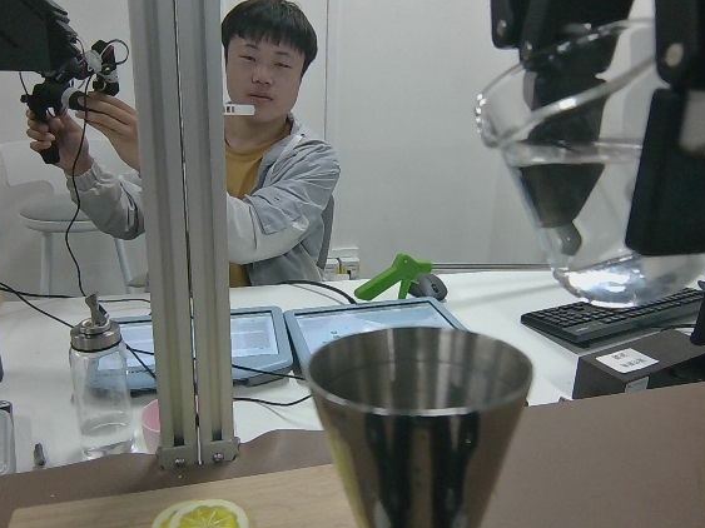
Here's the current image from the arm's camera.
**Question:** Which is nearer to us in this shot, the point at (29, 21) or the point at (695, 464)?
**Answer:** The point at (695, 464).

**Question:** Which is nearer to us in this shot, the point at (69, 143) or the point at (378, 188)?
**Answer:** The point at (69, 143).

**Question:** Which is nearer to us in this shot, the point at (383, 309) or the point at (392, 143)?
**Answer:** The point at (383, 309).

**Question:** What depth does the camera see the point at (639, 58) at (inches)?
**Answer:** Around 5.5 inches.

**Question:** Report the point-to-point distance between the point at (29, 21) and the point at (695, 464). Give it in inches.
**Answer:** Around 42.5 inches.

